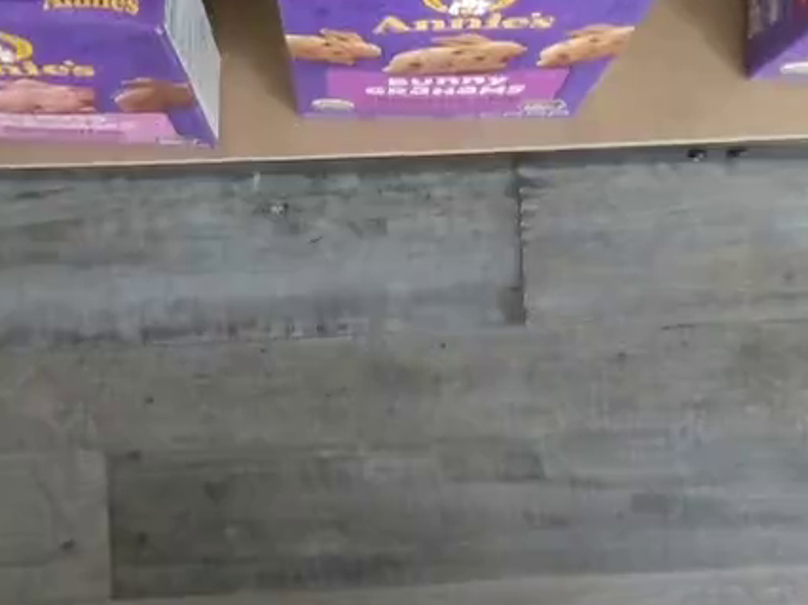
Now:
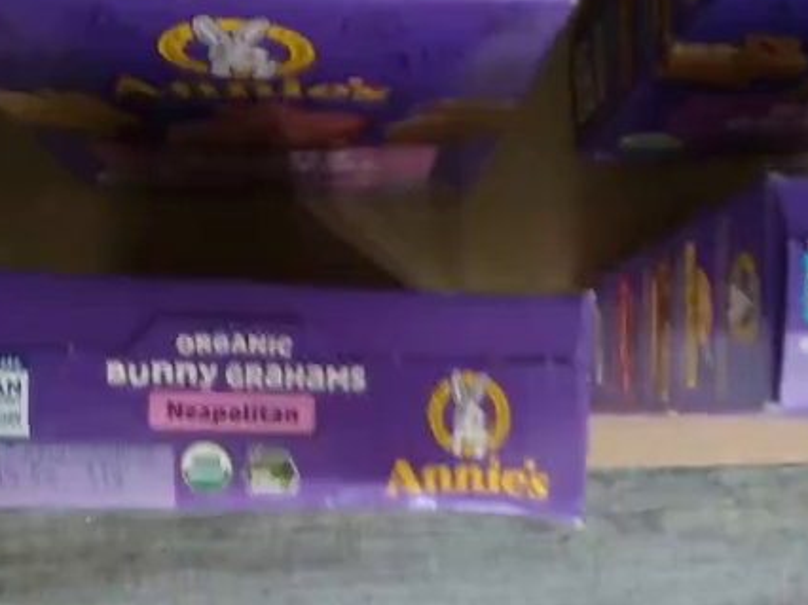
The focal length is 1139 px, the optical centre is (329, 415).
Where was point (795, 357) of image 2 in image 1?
out of view
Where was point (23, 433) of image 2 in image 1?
out of view
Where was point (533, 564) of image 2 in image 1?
[292, 260]
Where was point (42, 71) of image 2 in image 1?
out of view
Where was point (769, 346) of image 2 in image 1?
out of view
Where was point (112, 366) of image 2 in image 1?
out of view
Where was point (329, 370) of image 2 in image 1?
out of view
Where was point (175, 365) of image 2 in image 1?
out of view
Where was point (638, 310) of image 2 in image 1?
out of view
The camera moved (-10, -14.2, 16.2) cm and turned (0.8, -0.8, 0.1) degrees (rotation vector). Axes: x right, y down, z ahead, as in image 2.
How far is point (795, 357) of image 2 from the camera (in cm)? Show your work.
In image 1: out of view, so can't triangulate
Depth by eye ≈ 21.8 cm
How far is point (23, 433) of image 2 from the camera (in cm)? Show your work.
In image 1: out of view, so can't triangulate
Depth by eye ≈ 21.8 cm
